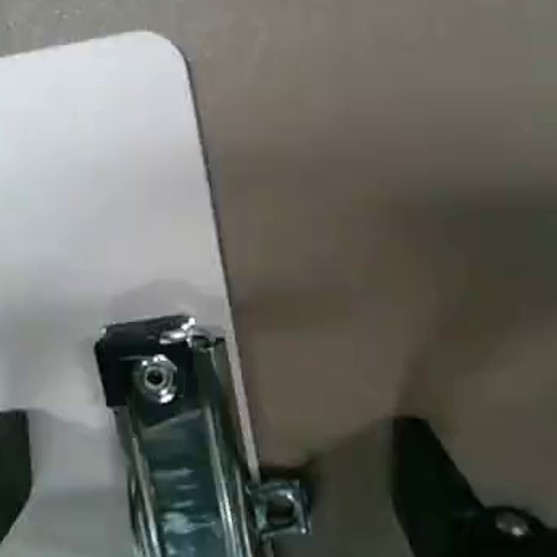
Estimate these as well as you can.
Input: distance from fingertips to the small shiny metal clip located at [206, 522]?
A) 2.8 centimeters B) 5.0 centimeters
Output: A
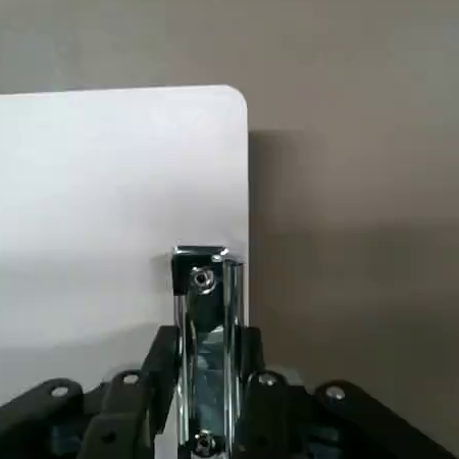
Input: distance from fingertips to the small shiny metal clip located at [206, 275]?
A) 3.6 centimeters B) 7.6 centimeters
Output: A
